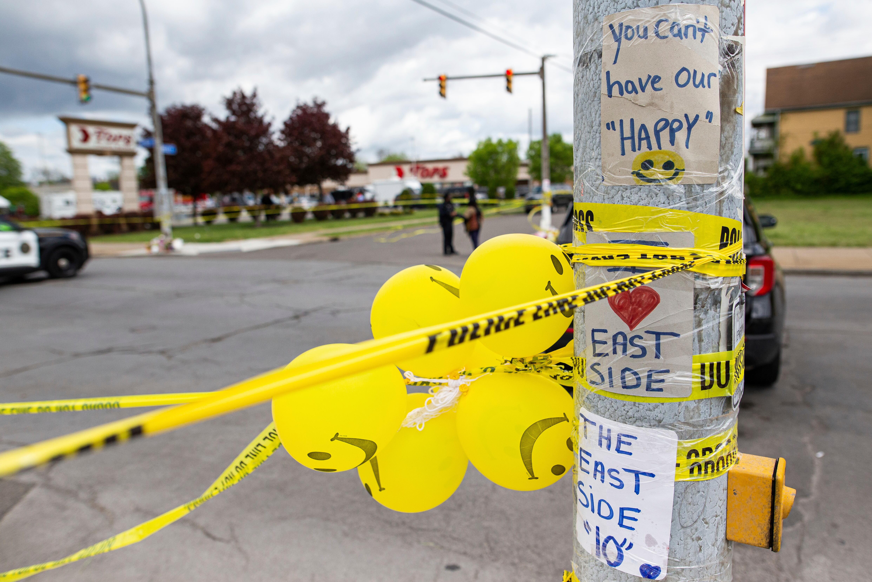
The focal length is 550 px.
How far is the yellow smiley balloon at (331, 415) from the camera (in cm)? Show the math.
Edge pixels: (271, 409), (407, 409)
Actual size ≈ 31.4 cm
Size in pixels = 407 - 271 = 136 px
Depth = focal length · actual size / size in pixels = 550 · 31.4 / 136 = 127.0 cm
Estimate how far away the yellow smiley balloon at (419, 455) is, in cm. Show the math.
Edge pixels: (364, 487), (463, 450)
Actual size ≈ 28.3 cm
Size in pixels = √((463 - 364)² + (487 - 450)²) = 106 px
Depth = focal length · actual size / size in pixels = 550 · 28.3 / 106 = 146.8 cm
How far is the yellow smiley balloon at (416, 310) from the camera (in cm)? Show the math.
Edge pixels: (424, 265), (424, 377)
Actual size ≈ 31.9 cm
Size in pixels = 377 - 265 = 112 px
Depth = focal length · actual size / size in pixels = 550 · 31.9 / 112 = 156.7 cm
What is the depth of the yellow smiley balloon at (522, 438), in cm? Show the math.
Edge pixels: (456, 425), (574, 425)
Actual size ≈ 29.5 cm
Size in pixels = 574 - 456 = 118 px
Depth = focal length · actual size / size in pixels = 550 · 29.5 / 118 = 137.5 cm
